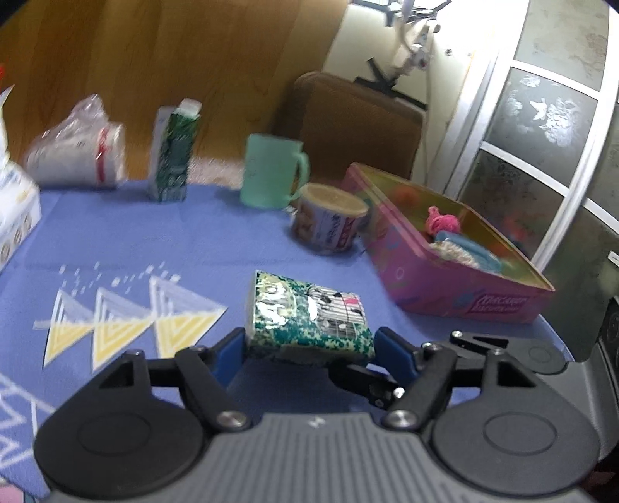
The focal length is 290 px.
### Calculate the distance from the surface at (175, 264) to the surface at (166, 201). Give it in millimetres. Reply in plain English.
The 3D distance between the surface at (175, 264) and the surface at (166, 201) comes to 145 mm.

### The surface at (168, 205) and the surface at (263, 130): which of them is farther from the lens? Reply in plain English.
Of the surface at (168, 205) and the surface at (263, 130), the one sitting further away is the surface at (263, 130).

### What depth would a depth sensor at the camera report for the surface at (448, 147) (millimetres)? Reply in plain English.
The surface at (448, 147) has a depth from the camera of 683 mm.

### Tell me the distance between the camera and the surface at (166, 201). Give it in millimetres. Reply in plain English.
From the lens, the surface at (166, 201) is about 330 mm away.

### Seen from the camera, which is farther off, the surface at (353, 279) or the surface at (175, 264)? Reply in plain English.
Out of the surface at (353, 279) and the surface at (175, 264), the one further from the camera is the surface at (353, 279).

### What's the camera depth reading for the surface at (231, 277) (millimetres)? Reply in plain English.
The distance from the camera to the surface at (231, 277) is 244 mm.

